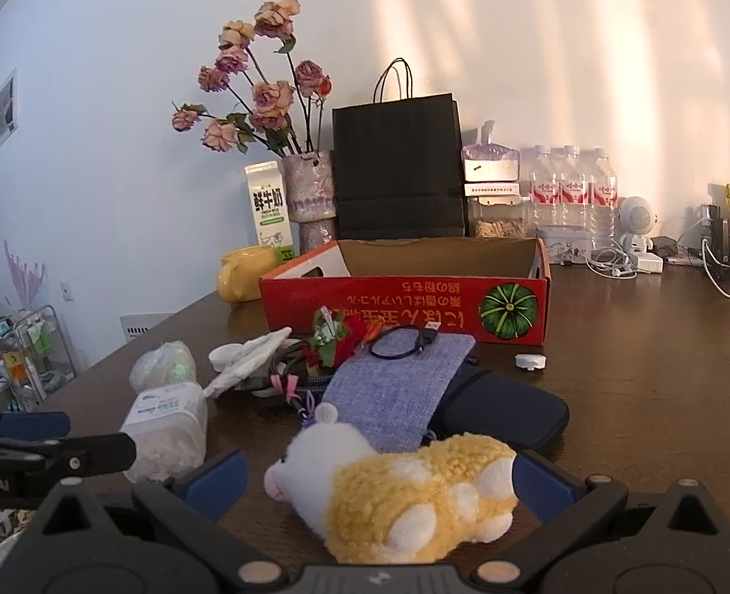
What's the camera's distance to the spot at pixel 162,528? A rough figure will do.

0.06 metres

Which lies at the greater depth: the spot at pixel 537,267 or the spot at pixel 533,475?

the spot at pixel 537,267

Which one is deeper in the image, the spot at pixel 688,272 or the spot at pixel 322,359?

the spot at pixel 688,272

Okay, how far behind the spot at pixel 264,180 does the spot at pixel 100,330 sit? A rough figure will do.

0.62 metres

Estimate, in the real 3D scene, the distance from the spot at pixel 100,330 to the spot at pixel 322,359. A rough figure will do.

1.53 metres

